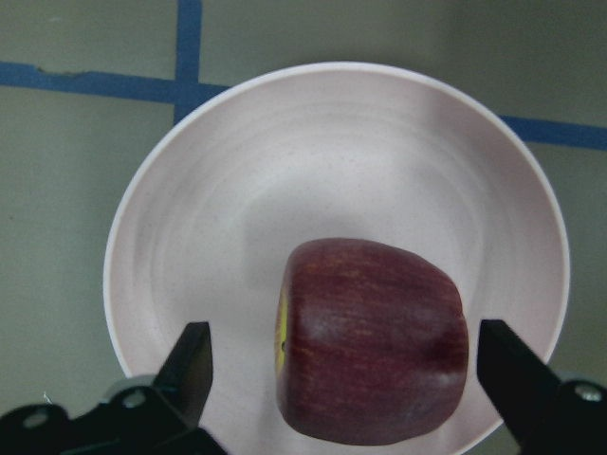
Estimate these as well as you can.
What vertical jog, in the end effector's frame, puts the fingertips in line with the bowl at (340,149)? Reply in plain English. Answer: In the tool frame, the up-or-down offset from the tool line to the bowl is 2.5 in up.
What is the current distance between the fingertips and the apple? Reply in plain English. Answer: The distance from the fingertips to the apple is 0.9 in.
How far must the end effector move forward until its tips are level with the bowl? Reply in plain English. Answer: Looking down the gripper's axis, the fingertips are behind the bowl by 1.9 in.
